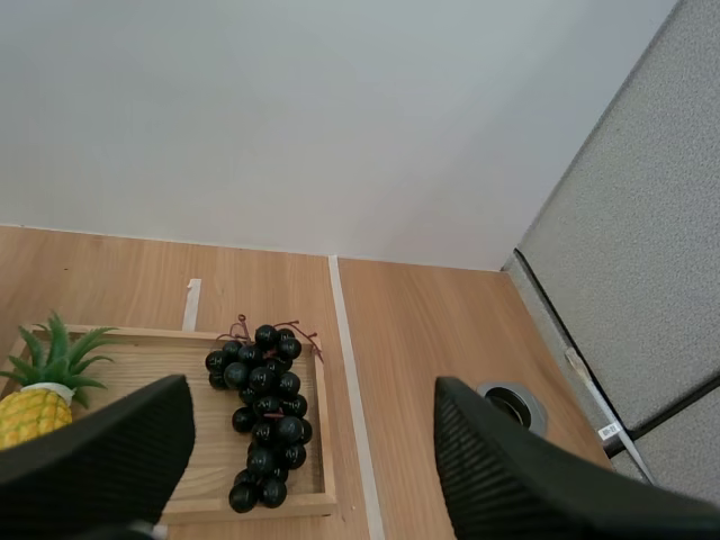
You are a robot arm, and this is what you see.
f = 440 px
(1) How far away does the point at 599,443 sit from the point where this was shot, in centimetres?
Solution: Approx. 47 centimetres.
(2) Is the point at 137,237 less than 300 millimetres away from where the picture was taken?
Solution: No.
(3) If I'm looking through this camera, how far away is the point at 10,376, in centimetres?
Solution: Approx. 32 centimetres.
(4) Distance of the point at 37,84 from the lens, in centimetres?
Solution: Approx. 38 centimetres.
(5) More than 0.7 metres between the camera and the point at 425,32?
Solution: No.
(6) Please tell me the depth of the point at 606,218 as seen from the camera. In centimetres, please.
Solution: Approx. 50 centimetres.
